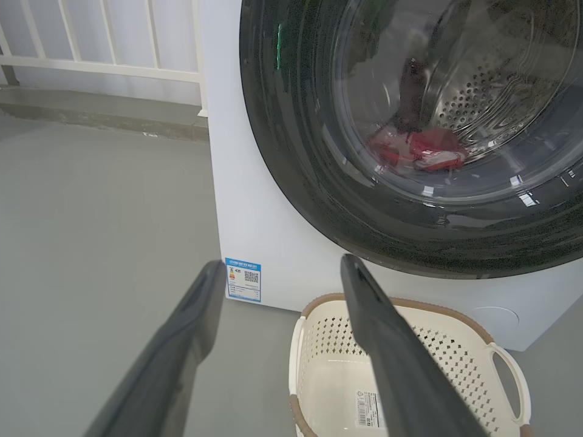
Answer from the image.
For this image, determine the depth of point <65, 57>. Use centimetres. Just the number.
110.3
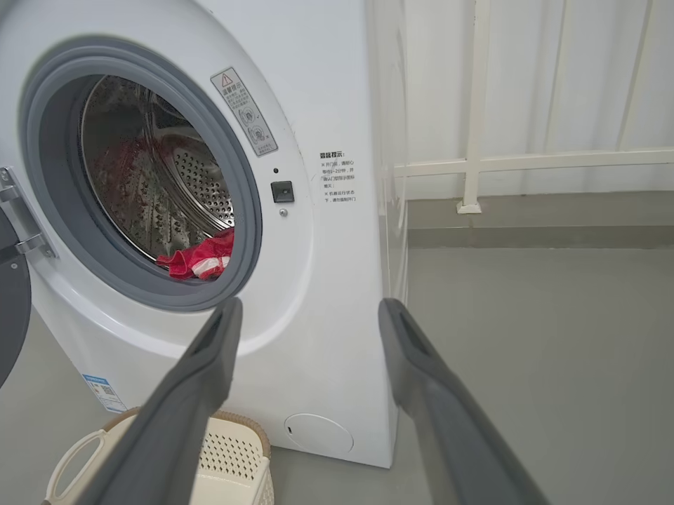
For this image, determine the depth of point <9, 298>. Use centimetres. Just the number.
40.6
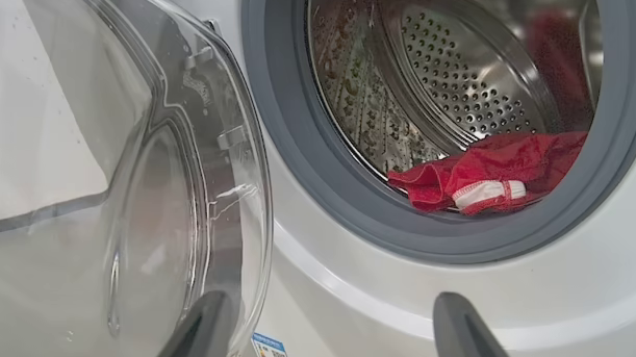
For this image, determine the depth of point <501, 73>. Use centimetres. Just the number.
67.5
